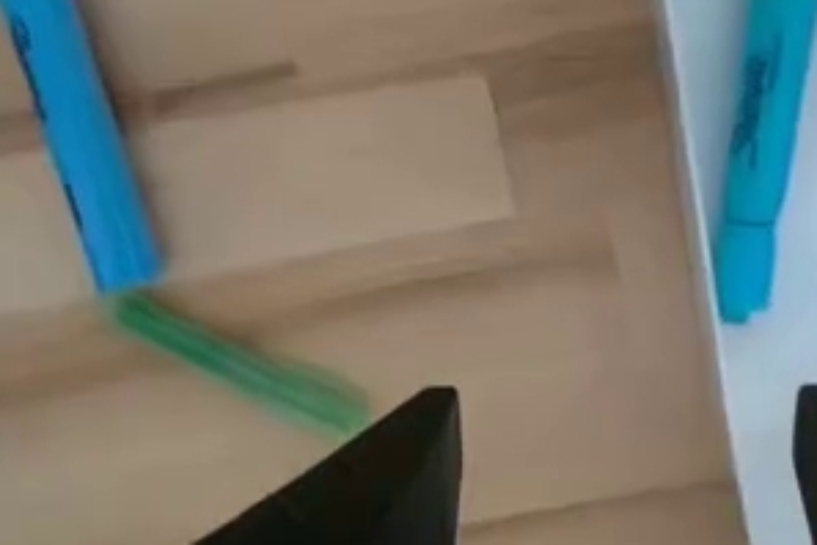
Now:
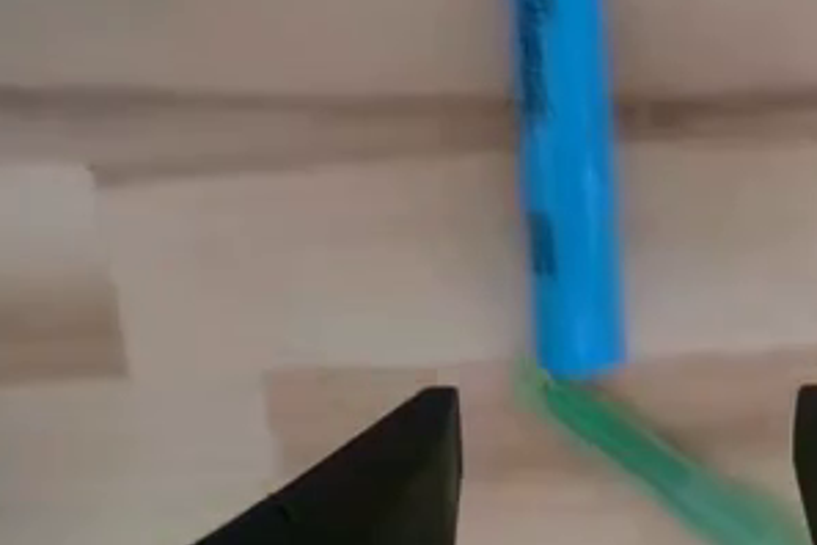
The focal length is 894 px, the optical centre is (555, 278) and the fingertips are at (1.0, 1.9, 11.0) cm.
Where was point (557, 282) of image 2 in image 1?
[84, 230]
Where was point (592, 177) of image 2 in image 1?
[97, 154]
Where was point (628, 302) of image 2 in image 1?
[159, 238]
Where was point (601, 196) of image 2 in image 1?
[107, 167]
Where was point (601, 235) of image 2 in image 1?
[111, 194]
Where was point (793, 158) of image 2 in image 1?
[260, 120]
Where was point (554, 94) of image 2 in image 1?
[47, 101]
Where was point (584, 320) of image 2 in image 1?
[107, 255]
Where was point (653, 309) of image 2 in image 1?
[186, 241]
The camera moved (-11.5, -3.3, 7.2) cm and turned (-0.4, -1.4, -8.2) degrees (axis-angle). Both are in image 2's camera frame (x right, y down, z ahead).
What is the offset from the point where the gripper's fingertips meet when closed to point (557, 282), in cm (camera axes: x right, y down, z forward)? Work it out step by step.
In image 1: (84, 230)
Lens distortion: small
Corrected for the turn = (84, 230) rotated by (0.4, 1.4, 8.2) degrees = (123, 160)
Shift in x = 123 − 557 = -434 px
Pixels from centre = 123 − 555 = -432 px
Depth = (focal length × move right − pixels from centre × move ahead) / shift = (894 × (-11.5) − (-432) × 7.2) / (-434) = (-10281 − (-3110.4)) / (-434) = -7170.6 / (-434) = 16.5 cm
Right of the camera = (x − centre x) × depth / focal length = (557 − 555) × 16.5 / 894 = 0.0 cm
Down from the camera = (y − centre y) × depth / focal length = (282 − 278) × 16.5 / 894 = 0.1 cm
From the fingertips = (right, down, depth) − fingertips = (0.0, 0.1, 16.5) − (1.0, 1.9, 11.0) = (-1.0, -1.8, 5.5) cm
Is that point where the fingertips would close? no
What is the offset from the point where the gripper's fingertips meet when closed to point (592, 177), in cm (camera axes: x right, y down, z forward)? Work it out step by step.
In image 1: (97, 154)
Lens distortion: small
Corrected for the turn = (97, 154) rotated by (0.4, 1.4, 8.2) degrees = (146, 87)
Shift in x = 146 − 592 = -446 px
Pixels from centre = 146 − 555 = -409 px
Depth = (focal length × move right − pixels from centre × move ahead) / shift = (894 × (-11.5) − (-409) × 7.2) / (-446) = (-10281 − (-2944.8)) / (-446) = -7336.2 / (-446) = 16.4 cm
Right of the camera = (x − centre x) × depth / focal length = (592 − 555) × 16.4 / 894 = 0.7 cm
Down from the camera = (y − centre y) × depth / focal length = (177 − 278) × 16.4 / 894 = -1.9 cm
From the fingertips = (right, down, depth) − fingertips = (0.7, -1.9, 16.4) − (1.0, 1.9, 11.0) = (-0.3, -3.8, 5.4) cm
Is that point where the fingertips would close? no
